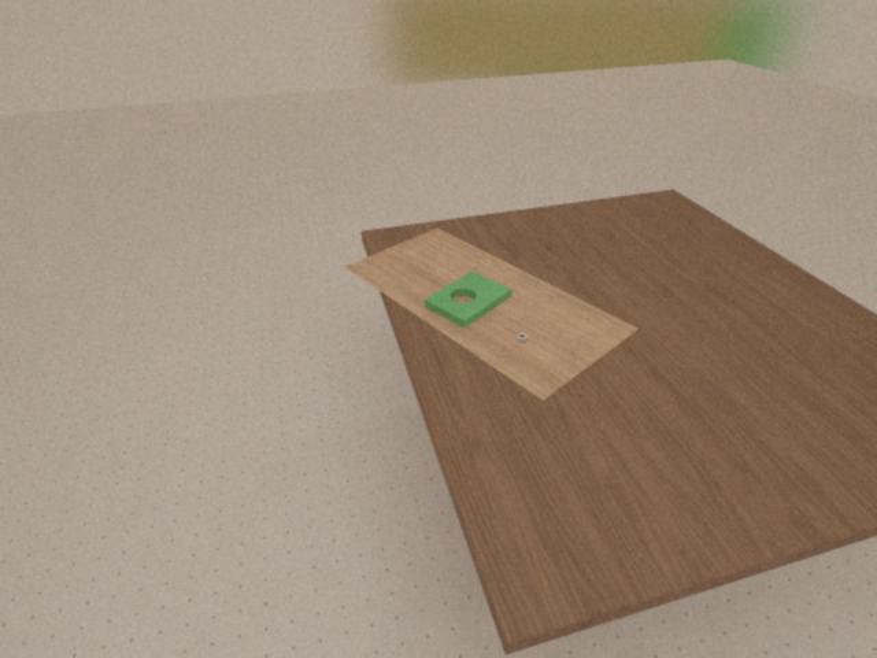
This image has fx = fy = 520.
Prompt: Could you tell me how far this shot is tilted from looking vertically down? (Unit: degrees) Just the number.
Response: 53

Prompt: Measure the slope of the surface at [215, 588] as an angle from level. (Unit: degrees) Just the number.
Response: 0

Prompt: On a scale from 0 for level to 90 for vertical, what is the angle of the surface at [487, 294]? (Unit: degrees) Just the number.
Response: 1

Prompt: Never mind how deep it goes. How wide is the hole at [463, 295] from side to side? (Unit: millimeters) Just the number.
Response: 51

